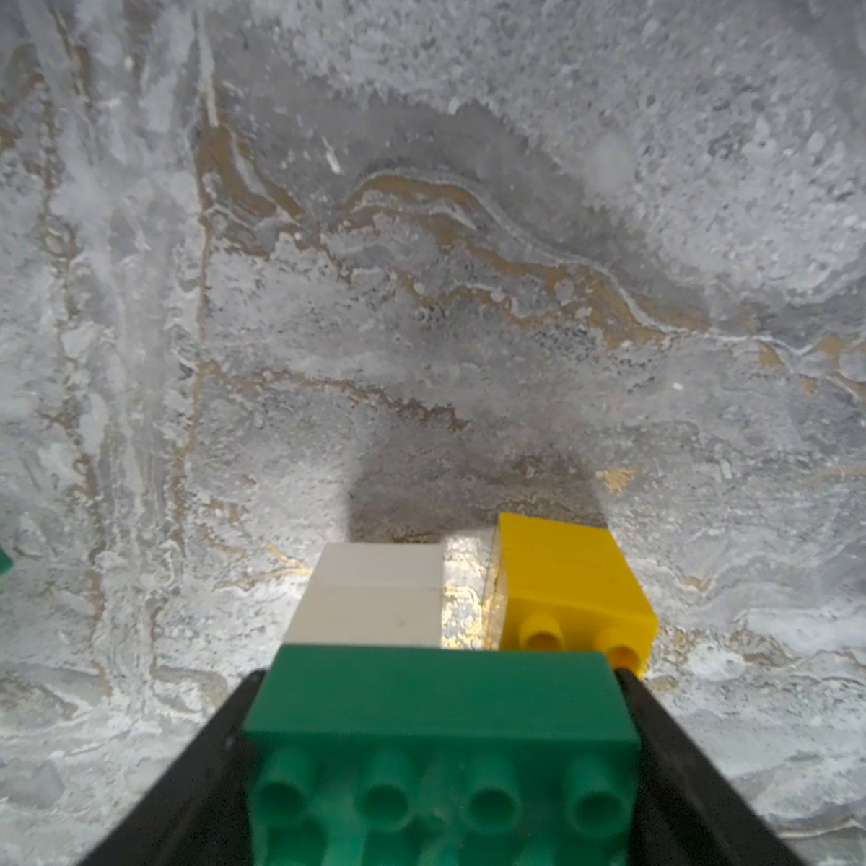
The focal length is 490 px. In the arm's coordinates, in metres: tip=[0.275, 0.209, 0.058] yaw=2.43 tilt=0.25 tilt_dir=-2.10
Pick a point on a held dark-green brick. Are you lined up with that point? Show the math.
Held dark-green brick: pixel (439, 721)
Going straight down, the gripper lands at: (447, 700)
Offset right in the picture ≈ -0.001 m
Offset up in the picture ≈ 0.015 m, ignoring height (the point only appears below the landing spot because of the viewpoint)
Picture right, in the arm's axes = (cos(yaw), sin(yaw)) = (cos(2.43), sin(2.43)) = (-0.757, 0.653)
Picture up, in the arm's axes = (-sin(yaw), cos(yaw)) = (-0.653, -0.757)
Move = offset right × picture right + offset up × picture up = -0.001 × (-0.757, 0.653) + 0.015 × (-0.653, -0.757) = (-0.009, -0.012) m
Target = tip + move = (0.275, 0.209) + (-0.009, -0.012) = (0.266, 0.197) m
Distance to move = √((-0.009)² + (-0.012)²) = 0.015 m
Lined up (within 0.02 m)? 0.015 < 0.02, so yes
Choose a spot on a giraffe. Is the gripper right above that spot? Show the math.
Giraffe: pixel (416, 675)
Going straight down, the gripper lands at: (447, 700)
Offset right in the picture ≈ -0.005 m
Offset up in the picture ≈ 0.015 m
Picture right, in the arm's axes = (cos(yaw), sin(yaw)) = (cos(2.43), sin(2.43)) = (-0.757, 0.653)
Picture up, in the arm's axes = (-sin(yaw), cos(yaw)) = (-0.653, -0.757)
Move = offset right × picture right + offset up × picture up = -0.005 × (-0.757, 0.653) + 0.015 × (-0.653, -0.757) = (-0.006, -0.015) m
Target = tip + move = (0.275, 0.209) + (-0.006, -0.015) = (0.269, 0.194) m
Distance to move = √((-0.006)² + (-0.015)²) = 0.016 m
Lined up (within 0.02 m)? 0.016 < 0.02, so yes
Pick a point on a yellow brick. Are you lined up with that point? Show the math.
Yellow brick: pixel (568, 586)
Going straight down, the gripper lands at: (447, 700)
Offset right in the picture ≈ 0.024 m
Offset up in the picture ≈ 0.017 m
Picture right, in the arm's axes = (cos(yaw), sin(yaw)) = (cos(2.43), sin(2.43)) = (-0.757, 0.653)
Picture up, in the arm's axes = (-sin(yaw), cos(yaw)) = (-0.653, -0.757)
Move = offset right × picture right + offset up × picture up = 0.024 × (-0.757, 0.653) + 0.017 × (-0.653, -0.757) = (-0.029, 0.003) m
Target = tip + move = (0.275, 0.209) + (-0.029, 0.003) = (0.246, 0.212) m
Distance to move = √((-0.029)² + 0.003²) = 0.029 m
Lined up (within 0.02 m)? 0.029 ≥ 0.02, so no
